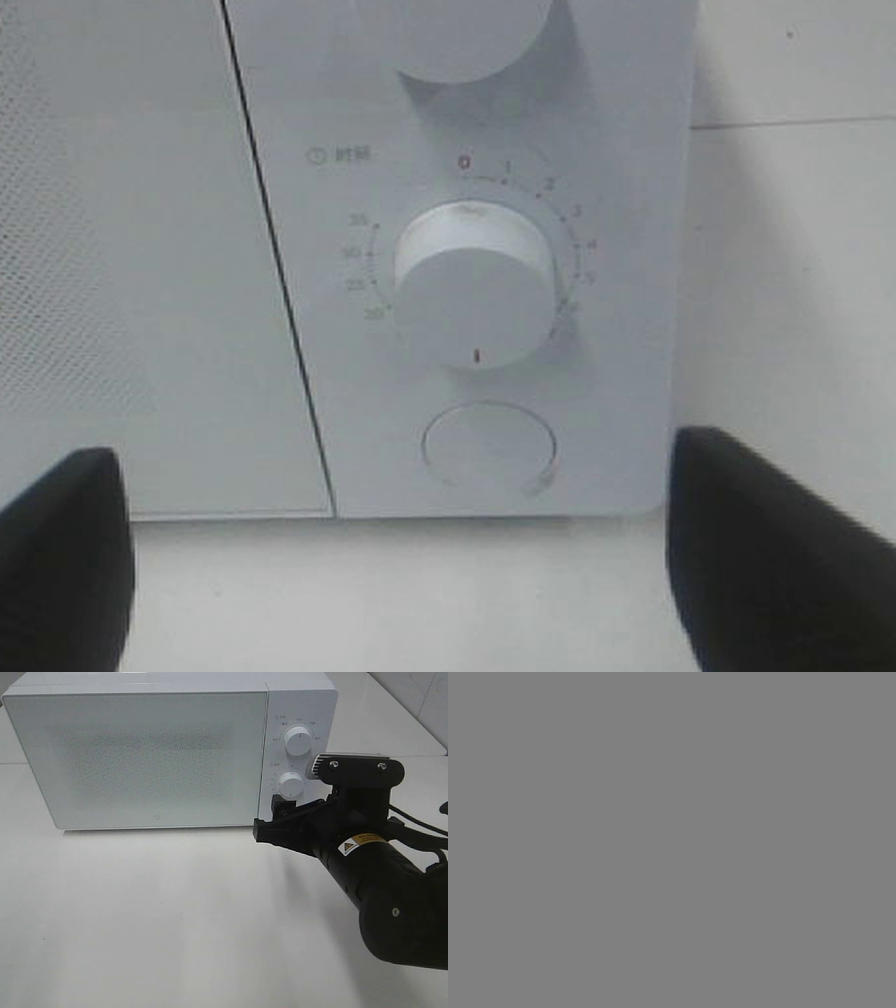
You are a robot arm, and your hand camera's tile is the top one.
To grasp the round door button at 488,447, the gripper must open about 4 centimetres.
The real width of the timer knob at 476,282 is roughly 4 centimetres.
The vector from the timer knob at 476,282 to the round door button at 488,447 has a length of 7 centimetres.
